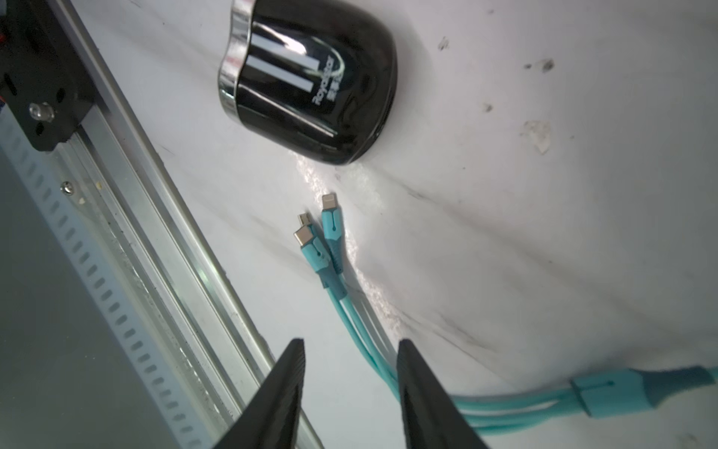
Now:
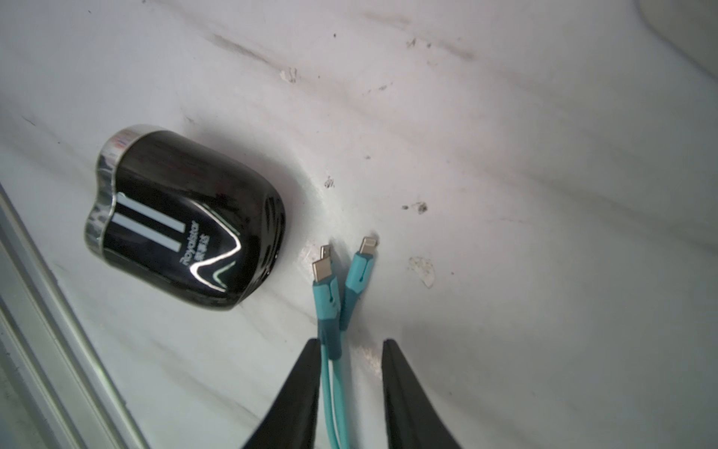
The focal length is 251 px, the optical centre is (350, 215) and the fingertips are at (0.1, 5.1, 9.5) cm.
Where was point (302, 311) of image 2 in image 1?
[401, 184]
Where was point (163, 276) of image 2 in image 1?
[287, 124]
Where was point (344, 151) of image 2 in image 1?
[463, 4]
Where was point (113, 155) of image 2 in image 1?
[244, 5]
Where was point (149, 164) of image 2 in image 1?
[282, 3]
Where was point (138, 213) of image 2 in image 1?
[271, 54]
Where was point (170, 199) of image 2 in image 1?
[303, 36]
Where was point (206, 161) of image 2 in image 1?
[332, 3]
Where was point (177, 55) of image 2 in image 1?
out of view
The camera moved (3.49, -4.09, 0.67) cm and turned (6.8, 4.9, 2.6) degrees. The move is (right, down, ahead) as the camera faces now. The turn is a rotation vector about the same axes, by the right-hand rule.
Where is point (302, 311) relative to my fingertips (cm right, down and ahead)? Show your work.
Match in image 1: (401, 184)
Lens distortion: small, but non-square pixels can throw off triangulation
Estimated depth: about 11.4 cm
Right of the camera: about -2.2 cm
Down from the camera: about 4.1 cm
Offset = (right, down, depth) - fingertips = (-2.2, 4.1, 11.4) - (0.1, 5.1, 9.5) = (-2.3, -1.0, 1.9) cm
Between the fingers? no
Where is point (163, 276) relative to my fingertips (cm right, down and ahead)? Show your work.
Match in image 1: (287, 124)
Lens distortion: small, but non-square pixels can throw off triangulation
Estimated depth: about 9.0 cm
Right of the camera: about -6.7 cm
Down from the camera: about 2.0 cm
Offset = (right, down, depth) - fingertips = (-6.7, 2.0, 9.0) - (0.1, 5.1, 9.5) = (-6.8, -3.1, -0.5) cm
Between the fingers? no
